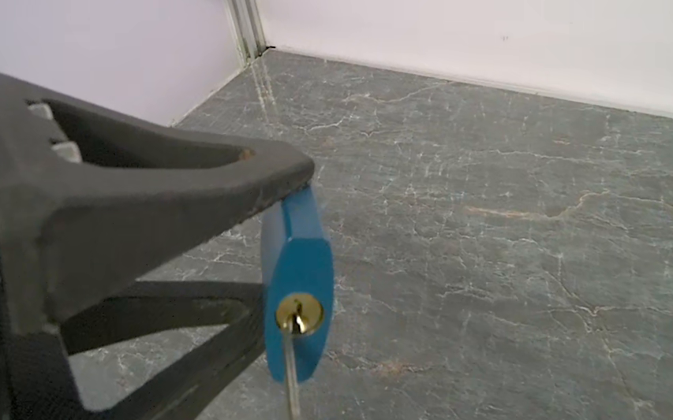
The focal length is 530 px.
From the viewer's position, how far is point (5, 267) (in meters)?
0.069

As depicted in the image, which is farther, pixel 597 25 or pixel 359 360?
pixel 597 25

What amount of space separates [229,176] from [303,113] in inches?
22.16

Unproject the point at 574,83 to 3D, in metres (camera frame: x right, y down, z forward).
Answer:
(0.264, -0.135, 0.608)

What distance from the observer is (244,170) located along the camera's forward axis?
0.118 metres

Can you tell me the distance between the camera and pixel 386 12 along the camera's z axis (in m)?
0.694

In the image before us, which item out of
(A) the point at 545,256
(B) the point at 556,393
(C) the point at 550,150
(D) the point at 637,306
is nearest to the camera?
(B) the point at 556,393

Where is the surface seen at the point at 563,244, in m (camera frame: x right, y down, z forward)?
(0.186, 0.025, 0.458)

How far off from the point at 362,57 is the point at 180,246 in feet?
2.275

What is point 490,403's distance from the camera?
14.70 inches

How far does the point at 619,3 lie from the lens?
546 mm

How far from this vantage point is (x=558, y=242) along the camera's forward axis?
46.1 centimetres

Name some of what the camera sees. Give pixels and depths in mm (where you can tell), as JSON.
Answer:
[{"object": "round brass keyway", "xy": [299, 314], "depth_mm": 121}, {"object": "slim silver key", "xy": [292, 381]}]

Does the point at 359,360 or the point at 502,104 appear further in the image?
the point at 502,104

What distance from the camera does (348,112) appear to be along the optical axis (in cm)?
65.0

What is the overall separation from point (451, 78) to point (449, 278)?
11.91 inches

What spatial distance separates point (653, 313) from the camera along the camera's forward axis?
0.402 metres

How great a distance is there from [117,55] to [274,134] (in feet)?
0.763
